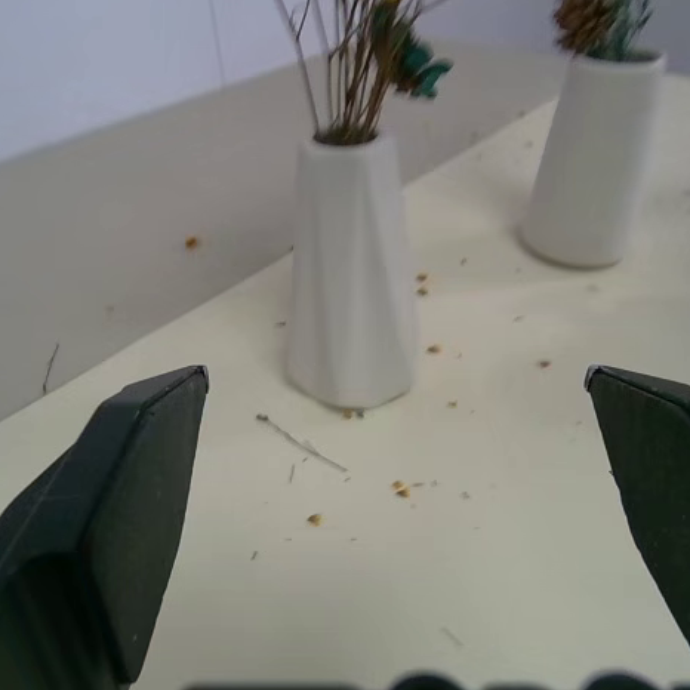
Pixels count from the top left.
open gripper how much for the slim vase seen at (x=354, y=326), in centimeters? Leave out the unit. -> 5.9
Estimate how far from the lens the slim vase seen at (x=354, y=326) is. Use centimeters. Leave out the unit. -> 29.3
